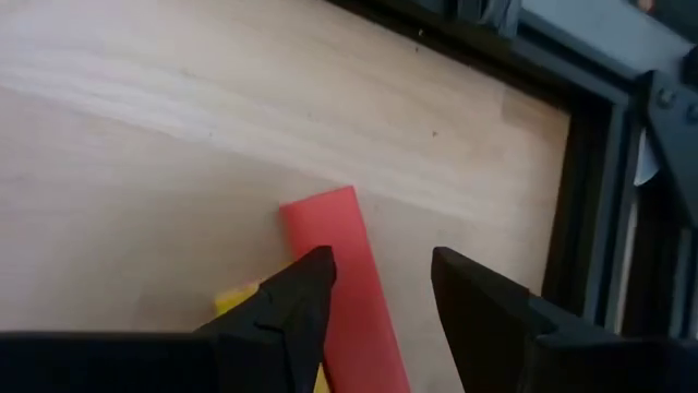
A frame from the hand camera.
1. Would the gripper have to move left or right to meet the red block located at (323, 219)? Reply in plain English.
Left, judging by the image.
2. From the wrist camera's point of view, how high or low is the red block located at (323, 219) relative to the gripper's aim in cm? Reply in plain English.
The red block located at (323, 219) is 1.3 cm up.
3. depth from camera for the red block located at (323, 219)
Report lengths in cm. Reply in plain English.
The red block located at (323, 219) sits about 10.5 cm away.
